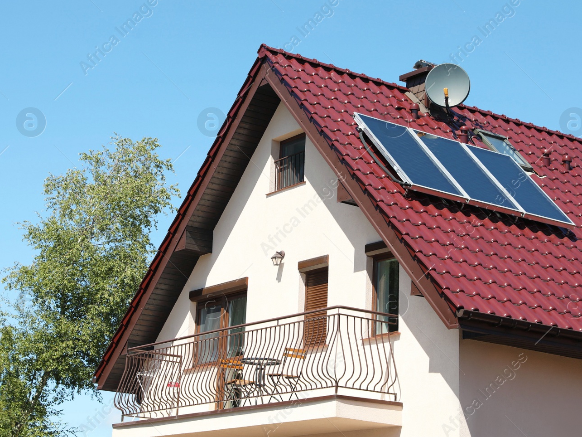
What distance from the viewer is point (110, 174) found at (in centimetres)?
3745

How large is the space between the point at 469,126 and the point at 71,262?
21726mm

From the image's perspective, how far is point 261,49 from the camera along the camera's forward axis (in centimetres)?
1567

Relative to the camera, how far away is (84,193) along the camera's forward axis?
36.3m

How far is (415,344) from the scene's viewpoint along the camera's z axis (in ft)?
38.6

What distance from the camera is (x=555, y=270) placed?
12.4 m

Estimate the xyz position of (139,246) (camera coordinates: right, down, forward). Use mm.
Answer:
(-6487, 1190, 35544)

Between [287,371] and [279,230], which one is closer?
[287,371]

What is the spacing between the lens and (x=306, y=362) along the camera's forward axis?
12707mm

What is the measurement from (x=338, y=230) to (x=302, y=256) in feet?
3.27

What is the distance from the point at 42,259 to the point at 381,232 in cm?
2519

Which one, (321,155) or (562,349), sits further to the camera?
(321,155)

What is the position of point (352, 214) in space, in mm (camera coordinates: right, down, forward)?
(1001, -71, 13541)

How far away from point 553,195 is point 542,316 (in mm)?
4594

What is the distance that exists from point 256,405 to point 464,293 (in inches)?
147

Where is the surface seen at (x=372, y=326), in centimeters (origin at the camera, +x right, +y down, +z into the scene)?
(125, 166, 1274)

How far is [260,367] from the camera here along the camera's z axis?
1287 cm

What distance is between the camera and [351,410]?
11295mm

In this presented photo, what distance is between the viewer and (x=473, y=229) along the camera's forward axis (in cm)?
1249

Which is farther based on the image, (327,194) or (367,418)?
(327,194)

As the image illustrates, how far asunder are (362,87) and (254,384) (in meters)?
6.35
